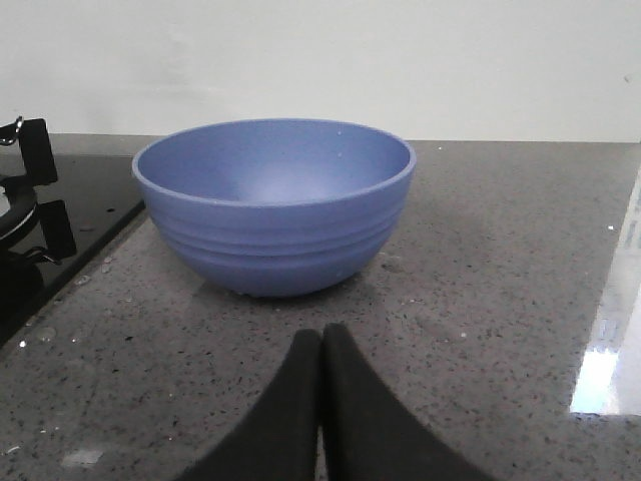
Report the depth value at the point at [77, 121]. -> 58 centimeters
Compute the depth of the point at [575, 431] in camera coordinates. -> 19 centimeters
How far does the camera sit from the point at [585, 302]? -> 27 centimeters
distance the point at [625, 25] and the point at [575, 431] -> 47 centimeters
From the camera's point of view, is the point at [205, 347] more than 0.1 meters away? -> yep
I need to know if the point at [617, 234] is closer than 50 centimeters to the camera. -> yep
